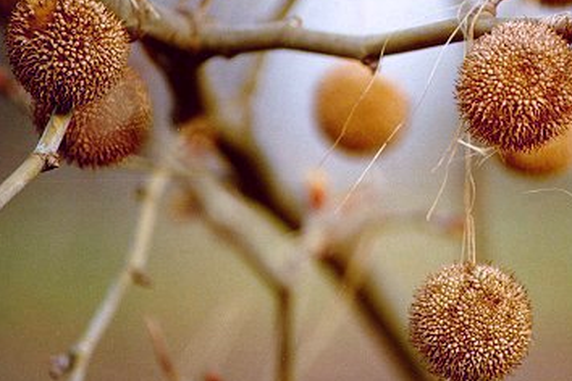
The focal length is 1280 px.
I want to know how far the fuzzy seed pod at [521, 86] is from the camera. Estimated at 25.7 cm.
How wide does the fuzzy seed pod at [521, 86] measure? It's about 2.6 cm across.
